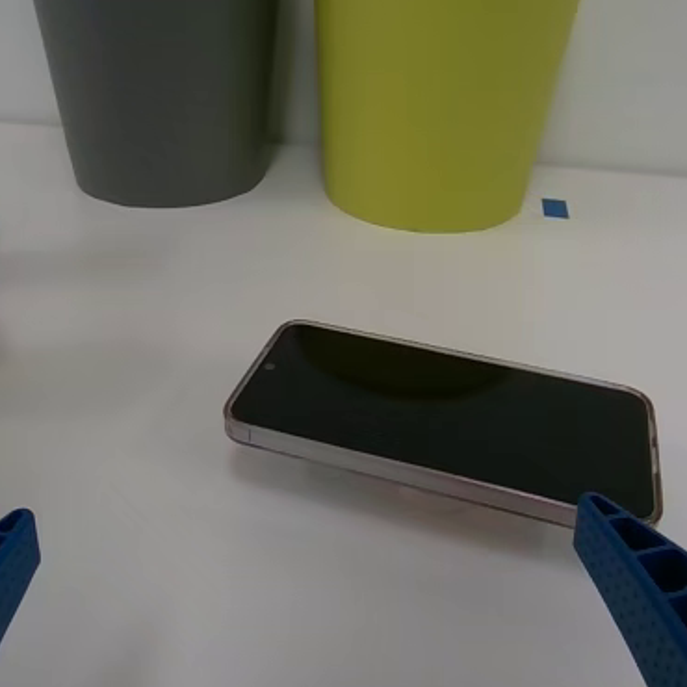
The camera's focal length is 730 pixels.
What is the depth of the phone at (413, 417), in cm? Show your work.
True span ≈ 16.4 cm
Edges: (239, 381), (660, 470)
Apparent span = √((660 − 239)² + (470 − 381)²) = 430 px
Distance = focal length × true span ÷ apparent span = 730 × 16.4 ÷ 430 = 27.8 cm
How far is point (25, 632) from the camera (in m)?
0.242
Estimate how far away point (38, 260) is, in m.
0.473
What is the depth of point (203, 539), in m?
0.278
